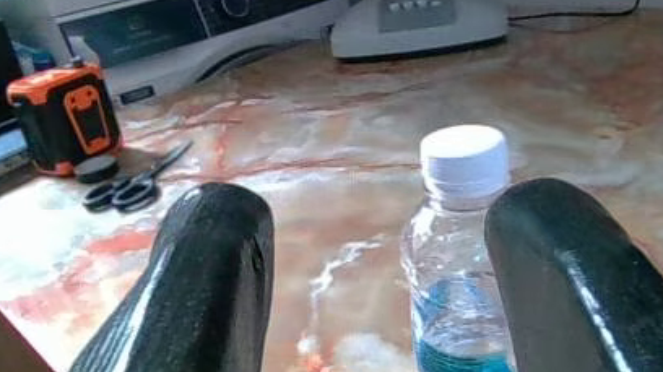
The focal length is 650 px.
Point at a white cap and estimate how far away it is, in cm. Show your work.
Pixel: (465, 160)
Endpoints: (421, 161), (507, 161)
Span in the image = 507 - 421 = 86 px
Actual span ≈ 2.9 cm
Depth = focal length × actual span / span in the image = 650 × 2.9 / 86 = 21.9 cm
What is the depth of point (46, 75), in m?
0.648
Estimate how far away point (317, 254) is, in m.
0.434
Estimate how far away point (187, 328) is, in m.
0.066
